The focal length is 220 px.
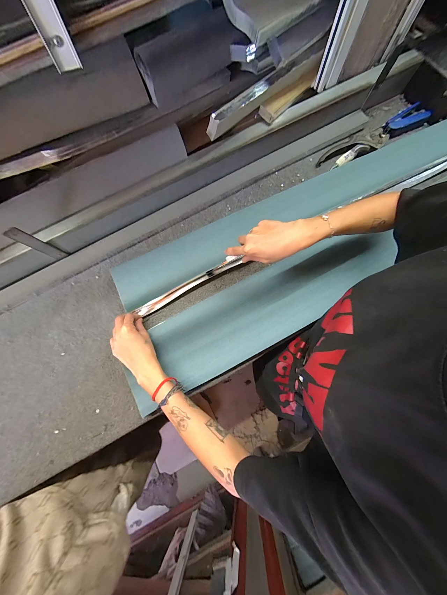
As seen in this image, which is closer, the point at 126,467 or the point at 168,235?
the point at 168,235

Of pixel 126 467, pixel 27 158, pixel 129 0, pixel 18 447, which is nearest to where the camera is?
pixel 129 0

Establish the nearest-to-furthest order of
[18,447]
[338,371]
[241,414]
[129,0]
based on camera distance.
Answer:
[338,371] < [129,0] < [18,447] < [241,414]

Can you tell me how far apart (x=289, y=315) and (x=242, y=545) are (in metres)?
0.787

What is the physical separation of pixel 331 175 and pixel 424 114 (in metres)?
0.300

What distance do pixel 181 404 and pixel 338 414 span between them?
0.783ft

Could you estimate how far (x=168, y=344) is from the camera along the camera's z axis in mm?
432

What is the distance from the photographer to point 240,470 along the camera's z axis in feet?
0.978

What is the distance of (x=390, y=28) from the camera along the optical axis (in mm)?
446

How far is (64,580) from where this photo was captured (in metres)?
0.331

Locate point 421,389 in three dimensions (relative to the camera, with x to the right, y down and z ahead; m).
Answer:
(0.154, 0.072, 0.169)

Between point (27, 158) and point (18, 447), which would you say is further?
point (18, 447)

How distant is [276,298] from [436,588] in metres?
0.363

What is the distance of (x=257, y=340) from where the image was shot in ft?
1.409

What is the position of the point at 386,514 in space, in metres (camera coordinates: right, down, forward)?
(0.119, 0.159, 0.159)

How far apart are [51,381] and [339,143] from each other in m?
0.860

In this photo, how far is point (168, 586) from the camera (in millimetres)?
747

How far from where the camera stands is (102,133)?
40.7cm

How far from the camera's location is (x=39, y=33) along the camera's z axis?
26.8 centimetres

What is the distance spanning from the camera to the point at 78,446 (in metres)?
0.424

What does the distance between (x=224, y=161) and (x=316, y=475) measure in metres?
0.566

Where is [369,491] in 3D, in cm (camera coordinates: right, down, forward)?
(11.6, 15.4, 17.2)

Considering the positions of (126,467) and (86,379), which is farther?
(126,467)
